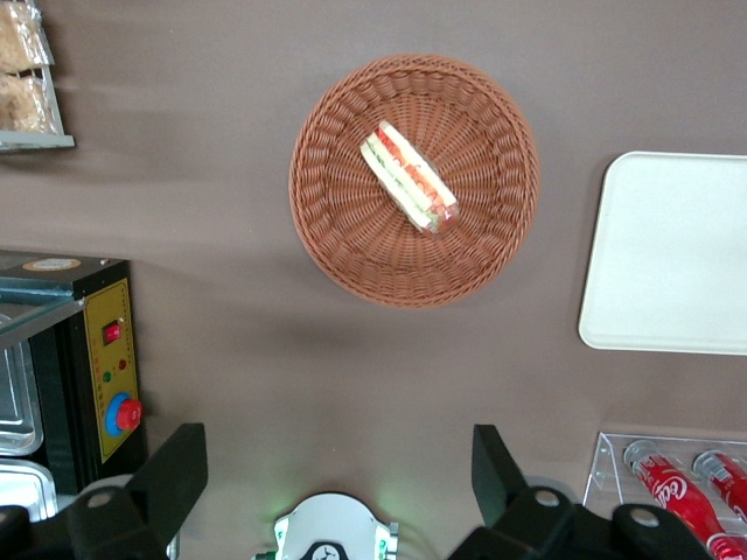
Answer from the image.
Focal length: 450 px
Question: If I'm the end effector, what's the offset to the basket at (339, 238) from my fingertips?
Answer: About 3.4 centimeters to the left, 4.2 centimeters up and 44.0 centimeters forward.

